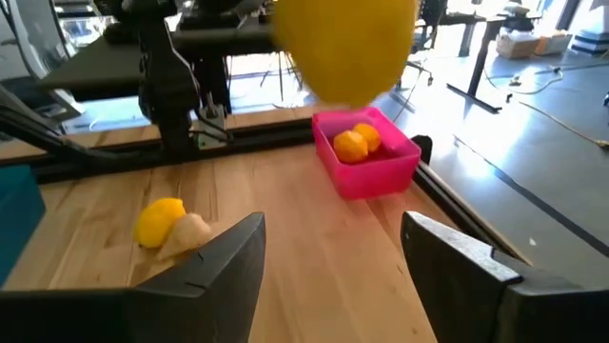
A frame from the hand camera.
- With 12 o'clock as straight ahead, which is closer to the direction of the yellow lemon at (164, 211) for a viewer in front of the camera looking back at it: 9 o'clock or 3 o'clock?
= 3 o'clock
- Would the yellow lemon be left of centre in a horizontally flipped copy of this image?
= no
